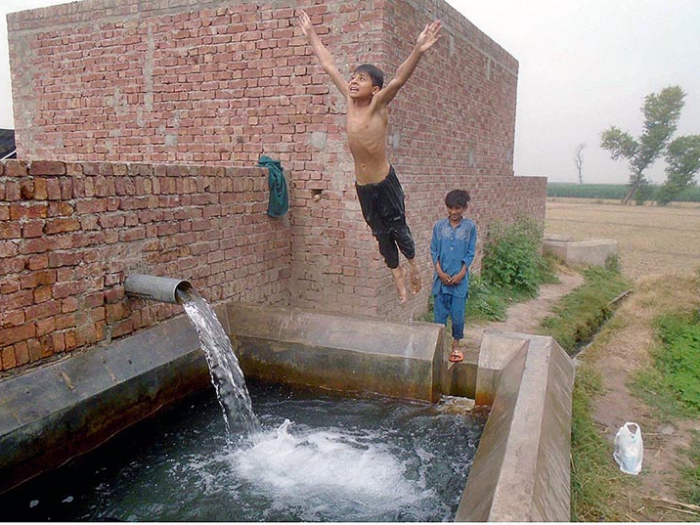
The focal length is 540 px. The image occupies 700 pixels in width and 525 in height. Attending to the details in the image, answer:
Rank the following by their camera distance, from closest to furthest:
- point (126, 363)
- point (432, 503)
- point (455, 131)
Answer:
point (432, 503) → point (126, 363) → point (455, 131)

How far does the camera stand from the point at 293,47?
18.4 feet

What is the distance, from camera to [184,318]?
14.0ft

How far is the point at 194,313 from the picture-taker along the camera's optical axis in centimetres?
360

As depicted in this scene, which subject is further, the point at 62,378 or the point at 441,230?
the point at 441,230

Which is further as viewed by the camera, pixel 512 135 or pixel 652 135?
pixel 652 135

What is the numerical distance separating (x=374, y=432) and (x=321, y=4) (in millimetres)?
4217

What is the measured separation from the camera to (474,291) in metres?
8.35

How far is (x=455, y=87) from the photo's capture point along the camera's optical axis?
7617 millimetres

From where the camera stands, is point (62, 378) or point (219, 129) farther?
point (219, 129)

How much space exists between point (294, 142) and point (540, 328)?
4217 millimetres

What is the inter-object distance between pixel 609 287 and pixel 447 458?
29.0 ft

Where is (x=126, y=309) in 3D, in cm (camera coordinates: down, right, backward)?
(34, -161, -384)

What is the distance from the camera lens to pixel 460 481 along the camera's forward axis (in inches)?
120

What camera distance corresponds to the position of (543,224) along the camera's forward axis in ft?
42.9

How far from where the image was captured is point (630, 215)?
34378 millimetres

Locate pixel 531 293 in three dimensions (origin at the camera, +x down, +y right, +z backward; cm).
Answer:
(54, 312, -935)

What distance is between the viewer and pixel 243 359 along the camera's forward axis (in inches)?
175

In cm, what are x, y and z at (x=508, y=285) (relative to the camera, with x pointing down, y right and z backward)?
(41, 278, -949)

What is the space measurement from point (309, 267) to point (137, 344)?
2.45 metres

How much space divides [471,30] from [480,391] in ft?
20.2

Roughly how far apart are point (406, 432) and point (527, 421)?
3.51 ft

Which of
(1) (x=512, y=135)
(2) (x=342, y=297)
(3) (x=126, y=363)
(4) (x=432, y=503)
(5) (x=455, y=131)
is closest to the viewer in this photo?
(4) (x=432, y=503)
